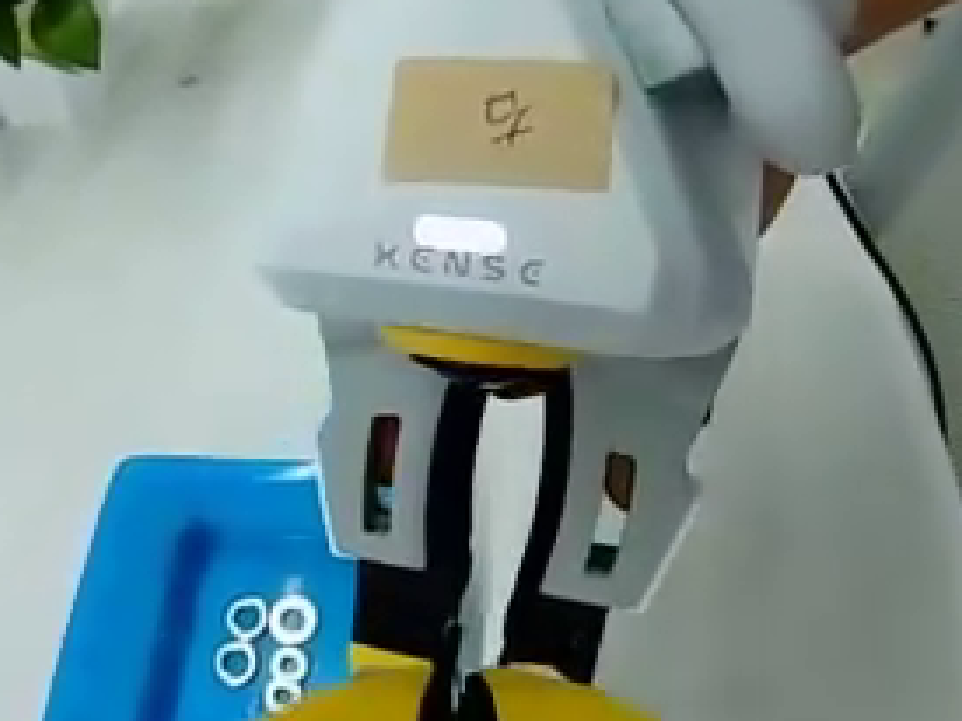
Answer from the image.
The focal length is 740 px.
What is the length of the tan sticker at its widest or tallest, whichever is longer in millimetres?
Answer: 25 millimetres
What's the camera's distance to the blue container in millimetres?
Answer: 286 millimetres
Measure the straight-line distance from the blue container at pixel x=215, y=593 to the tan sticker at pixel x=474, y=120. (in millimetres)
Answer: 266 millimetres
